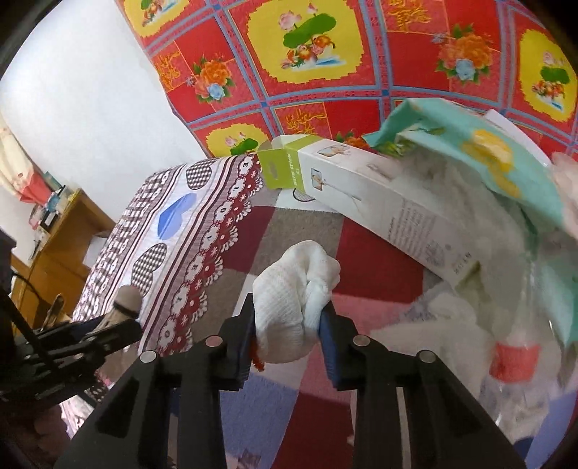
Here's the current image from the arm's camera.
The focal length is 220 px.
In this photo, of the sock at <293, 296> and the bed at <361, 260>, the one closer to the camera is the sock.
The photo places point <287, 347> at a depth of 9.6 cm.
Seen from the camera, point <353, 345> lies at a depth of 7.4 cm.
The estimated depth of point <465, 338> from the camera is 11.0 cm.
